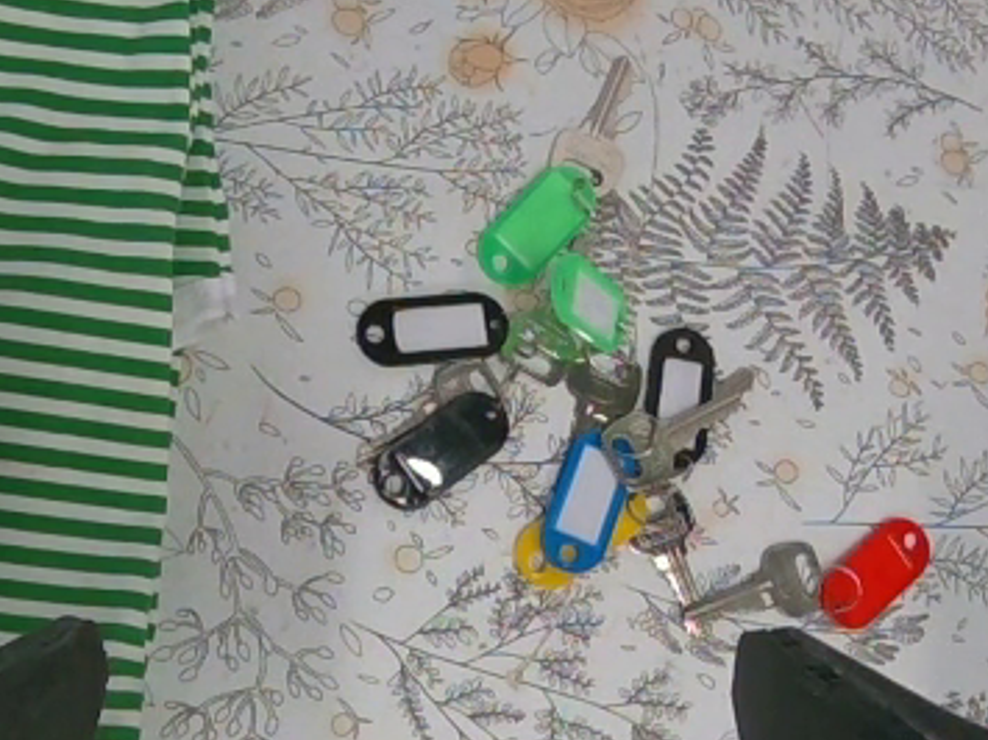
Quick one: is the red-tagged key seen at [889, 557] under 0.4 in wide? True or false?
false
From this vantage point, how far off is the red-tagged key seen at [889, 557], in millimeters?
About 368 mm from the camera.
